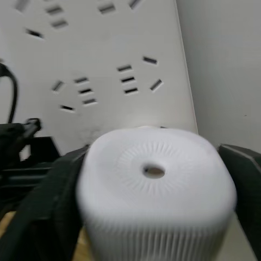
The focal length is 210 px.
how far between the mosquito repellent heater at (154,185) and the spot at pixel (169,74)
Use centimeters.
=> 6.8 centimetres
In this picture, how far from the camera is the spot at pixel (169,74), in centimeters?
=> 11.7 centimetres
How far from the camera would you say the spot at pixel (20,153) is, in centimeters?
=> 14.1 centimetres
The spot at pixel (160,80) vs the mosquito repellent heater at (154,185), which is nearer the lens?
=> the mosquito repellent heater at (154,185)
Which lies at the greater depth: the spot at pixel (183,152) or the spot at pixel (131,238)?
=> the spot at pixel (183,152)
